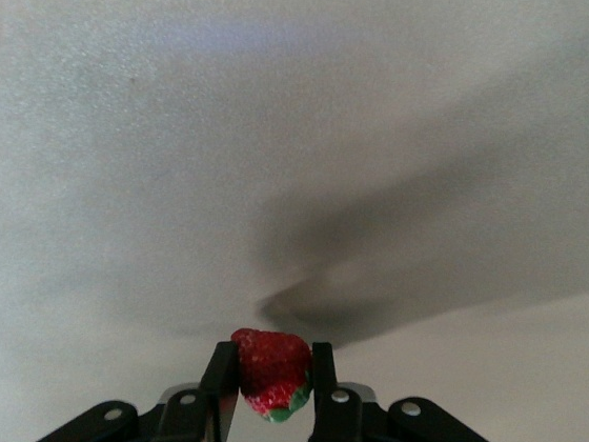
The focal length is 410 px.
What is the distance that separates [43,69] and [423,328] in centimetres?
16.8

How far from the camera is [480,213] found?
5.40 inches

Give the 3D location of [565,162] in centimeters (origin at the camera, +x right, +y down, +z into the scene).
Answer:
(8.5, -1.8, 12.4)

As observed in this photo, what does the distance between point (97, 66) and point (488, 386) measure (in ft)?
0.670

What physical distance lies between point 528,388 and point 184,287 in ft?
0.526

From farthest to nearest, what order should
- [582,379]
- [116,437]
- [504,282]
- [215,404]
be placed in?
[582,379] → [504,282] → [215,404] → [116,437]

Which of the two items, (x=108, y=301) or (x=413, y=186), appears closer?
(x=413, y=186)

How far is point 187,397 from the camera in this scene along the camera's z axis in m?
0.118

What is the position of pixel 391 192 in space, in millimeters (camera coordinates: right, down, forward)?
(33, -10, 137)

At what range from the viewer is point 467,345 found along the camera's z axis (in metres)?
0.172

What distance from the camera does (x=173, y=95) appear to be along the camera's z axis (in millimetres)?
128

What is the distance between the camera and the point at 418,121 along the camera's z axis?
4.85 inches

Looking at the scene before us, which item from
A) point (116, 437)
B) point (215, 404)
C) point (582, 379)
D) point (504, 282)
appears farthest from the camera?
point (582, 379)

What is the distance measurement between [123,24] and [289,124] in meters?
0.057

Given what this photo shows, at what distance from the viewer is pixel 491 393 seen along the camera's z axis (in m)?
0.188

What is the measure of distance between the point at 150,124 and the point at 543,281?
0.151 metres

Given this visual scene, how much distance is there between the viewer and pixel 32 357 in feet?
0.682

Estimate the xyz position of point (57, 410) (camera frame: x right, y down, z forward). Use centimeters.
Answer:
(-13.4, 10.7, 23.1)

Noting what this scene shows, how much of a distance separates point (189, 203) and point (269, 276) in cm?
4.2

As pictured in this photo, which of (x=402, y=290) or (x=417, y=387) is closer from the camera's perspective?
(x=402, y=290)

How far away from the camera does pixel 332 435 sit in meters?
0.093

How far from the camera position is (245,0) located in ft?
0.365

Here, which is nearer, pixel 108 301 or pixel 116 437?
pixel 116 437
